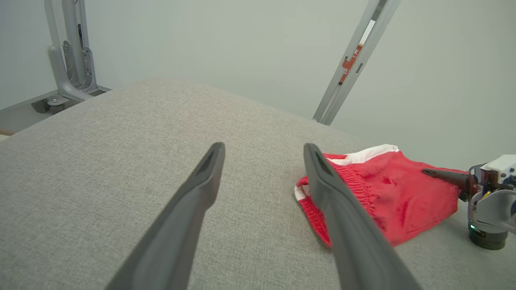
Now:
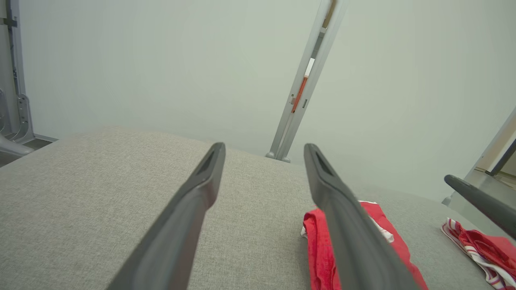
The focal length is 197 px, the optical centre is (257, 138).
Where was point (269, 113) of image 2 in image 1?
[318, 76]
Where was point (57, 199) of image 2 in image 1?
[126, 133]
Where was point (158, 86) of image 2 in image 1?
[206, 42]
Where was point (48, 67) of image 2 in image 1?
[106, 19]
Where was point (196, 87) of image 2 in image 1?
[244, 44]
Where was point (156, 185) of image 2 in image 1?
[211, 131]
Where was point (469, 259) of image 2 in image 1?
out of view
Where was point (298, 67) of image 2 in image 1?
[358, 24]
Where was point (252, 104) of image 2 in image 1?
[300, 65]
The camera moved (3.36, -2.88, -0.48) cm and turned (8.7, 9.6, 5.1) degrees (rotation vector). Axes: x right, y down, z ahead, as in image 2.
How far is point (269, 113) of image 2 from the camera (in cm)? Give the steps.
Same point in image 1: (318, 76)
Lens distortion: small
Corrected for the turn = (318, 76) rotated by (-8.7, -9.6, -5.1) degrees = (278, 106)
Disparity in x = 278 - 269 = 9 px, too small to triangulate
Estimated depth ~ 78.5 cm
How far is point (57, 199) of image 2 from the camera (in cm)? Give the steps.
Same point in image 1: (126, 133)
Lens distortion: too large to triangulate
Estimated depth ~ 23.8 cm
